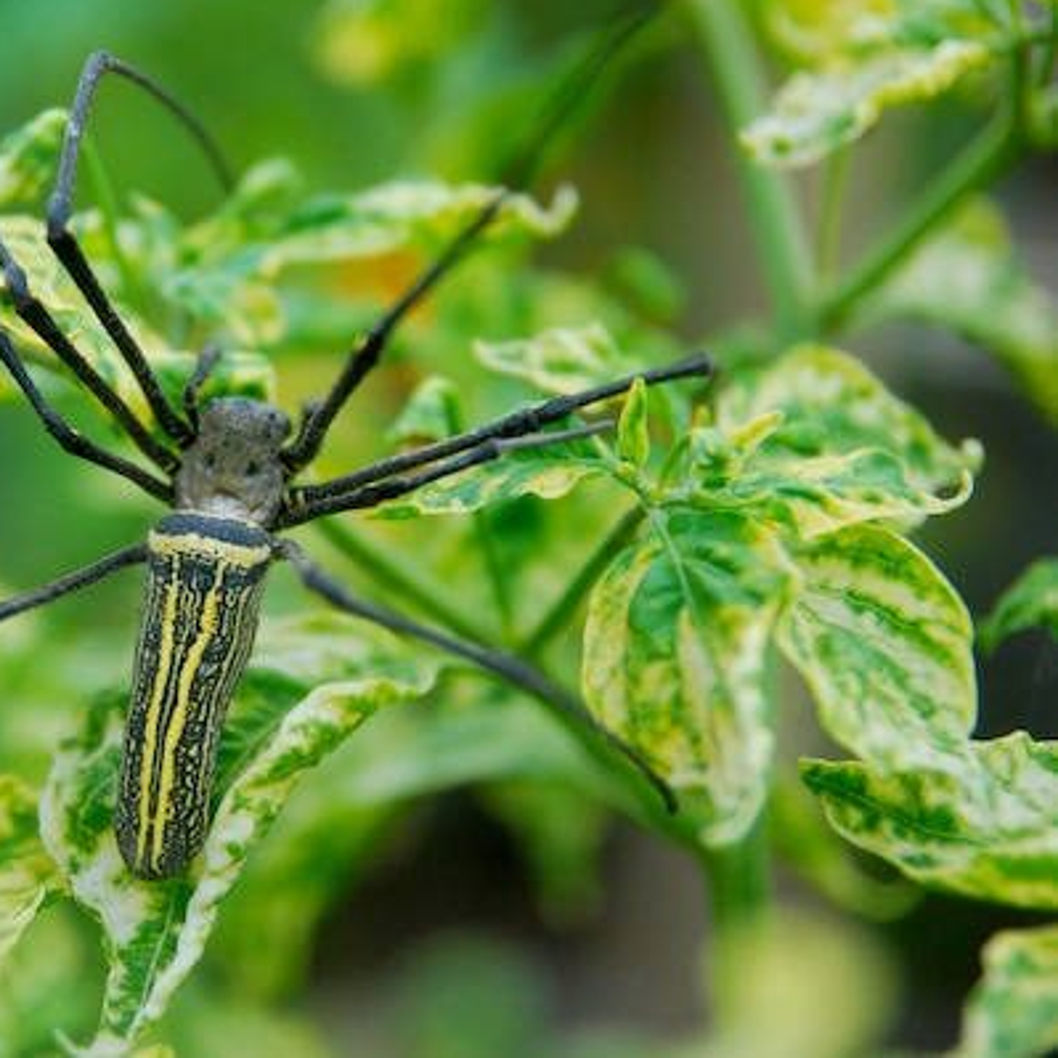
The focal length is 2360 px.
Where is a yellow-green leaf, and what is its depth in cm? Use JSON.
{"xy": [693, 658], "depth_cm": 17.1}
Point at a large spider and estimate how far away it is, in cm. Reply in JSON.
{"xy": [218, 523], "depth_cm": 19.9}
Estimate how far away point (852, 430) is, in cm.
20.5
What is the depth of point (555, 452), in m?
0.185
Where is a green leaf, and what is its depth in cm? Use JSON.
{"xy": [335, 234], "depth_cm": 21.2}
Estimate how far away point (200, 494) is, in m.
0.206
